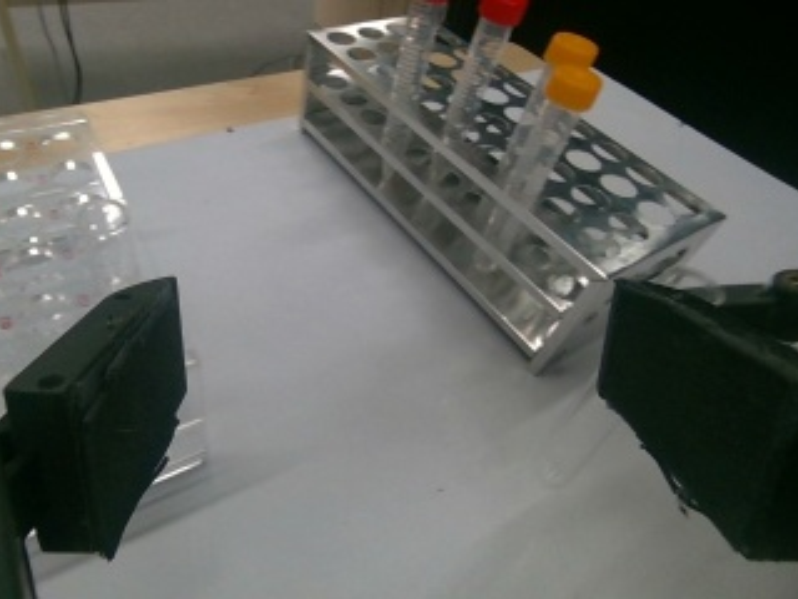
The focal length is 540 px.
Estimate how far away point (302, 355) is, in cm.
26.8
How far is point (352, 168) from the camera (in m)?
0.360
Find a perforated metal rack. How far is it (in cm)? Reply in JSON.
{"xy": [617, 223], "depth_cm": 25.1}
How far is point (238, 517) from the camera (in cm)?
21.2
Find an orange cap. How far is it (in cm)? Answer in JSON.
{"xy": [572, 88], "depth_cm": 22.2}
